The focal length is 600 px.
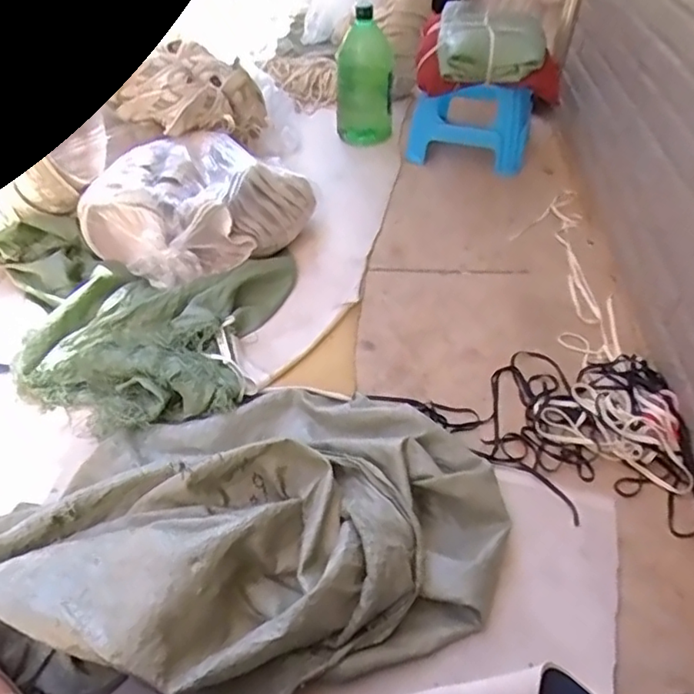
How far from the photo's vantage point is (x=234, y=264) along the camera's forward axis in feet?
4.08

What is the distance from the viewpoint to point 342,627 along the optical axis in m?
0.69

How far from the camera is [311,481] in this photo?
2.700ft

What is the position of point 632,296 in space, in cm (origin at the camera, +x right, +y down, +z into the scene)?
(57.6, -10.2, 120.9)

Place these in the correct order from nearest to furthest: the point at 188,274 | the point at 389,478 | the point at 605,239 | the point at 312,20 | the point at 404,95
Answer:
the point at 389,478 → the point at 188,274 → the point at 605,239 → the point at 404,95 → the point at 312,20

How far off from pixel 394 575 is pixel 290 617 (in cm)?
13.5

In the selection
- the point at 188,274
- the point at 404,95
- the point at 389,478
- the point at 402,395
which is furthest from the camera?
the point at 404,95

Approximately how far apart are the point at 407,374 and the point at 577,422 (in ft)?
0.98

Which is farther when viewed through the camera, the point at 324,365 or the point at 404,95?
the point at 404,95

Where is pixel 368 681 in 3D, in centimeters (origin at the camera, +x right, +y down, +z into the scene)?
(2.4, 38.0, 68.3)

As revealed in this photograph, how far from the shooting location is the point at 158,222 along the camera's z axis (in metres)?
1.20

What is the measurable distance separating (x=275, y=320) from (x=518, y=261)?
0.57 meters

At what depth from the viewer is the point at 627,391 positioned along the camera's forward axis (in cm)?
100.1

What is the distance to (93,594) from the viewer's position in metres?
0.65

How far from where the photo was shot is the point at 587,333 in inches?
46.21

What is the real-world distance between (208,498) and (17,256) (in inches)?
31.89

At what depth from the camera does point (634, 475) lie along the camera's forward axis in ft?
3.01

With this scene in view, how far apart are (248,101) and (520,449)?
3.800 feet

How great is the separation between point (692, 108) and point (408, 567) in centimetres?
91.1

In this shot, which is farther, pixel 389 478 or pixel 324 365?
pixel 324 365

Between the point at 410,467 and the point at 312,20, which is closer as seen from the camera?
the point at 410,467

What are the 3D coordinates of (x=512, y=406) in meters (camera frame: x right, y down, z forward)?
(0.282, 0.102, 1.022)

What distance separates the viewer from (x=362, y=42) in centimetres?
166.7
